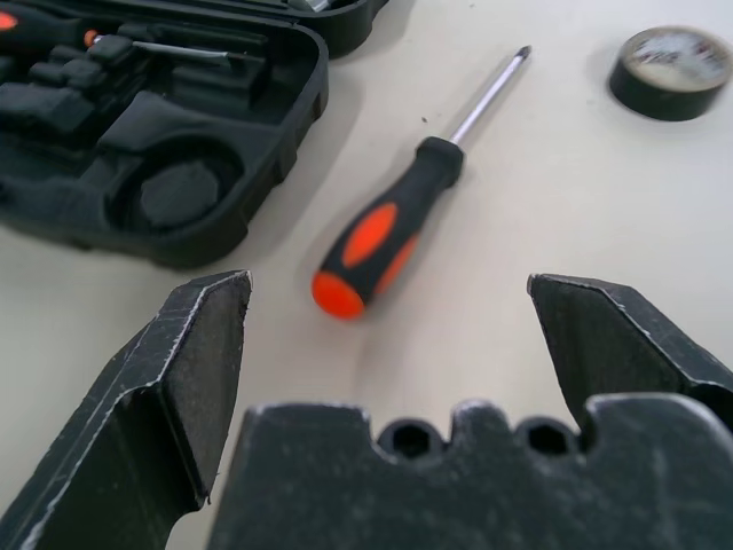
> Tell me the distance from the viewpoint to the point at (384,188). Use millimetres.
209
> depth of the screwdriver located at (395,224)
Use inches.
6.8
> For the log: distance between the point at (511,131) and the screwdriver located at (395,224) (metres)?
0.093
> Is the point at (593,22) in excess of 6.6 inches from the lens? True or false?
True
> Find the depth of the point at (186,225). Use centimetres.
18.2
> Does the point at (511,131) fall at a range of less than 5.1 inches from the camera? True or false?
False
